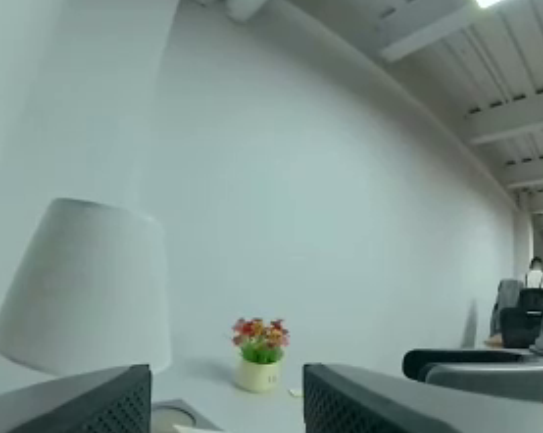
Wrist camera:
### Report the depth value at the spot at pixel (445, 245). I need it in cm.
About 257.0 cm.

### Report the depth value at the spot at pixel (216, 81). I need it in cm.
About 132.6 cm.

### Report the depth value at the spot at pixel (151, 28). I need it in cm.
About 96.5 cm.

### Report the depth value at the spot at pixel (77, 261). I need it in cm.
About 23.7 cm.

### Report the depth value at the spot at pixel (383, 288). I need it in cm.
About 192.6 cm.

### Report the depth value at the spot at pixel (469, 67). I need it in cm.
About 248.7 cm.

